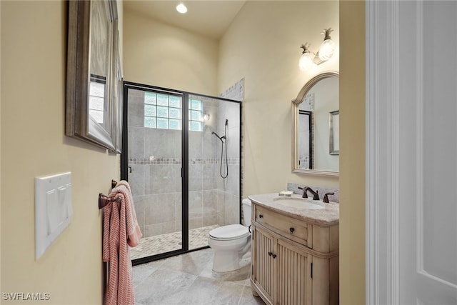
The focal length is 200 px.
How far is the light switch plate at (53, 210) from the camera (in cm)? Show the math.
Endpoints: (38, 176), (39, 258)
Real span ≈ 13.9 cm
Span in pixels = sqrt((39 - 38)^2 + (258 - 176)^2) = 82 px
Depth = focal length * real span / span in pixels = 200 * 13.9 / 82 = 33.9 cm
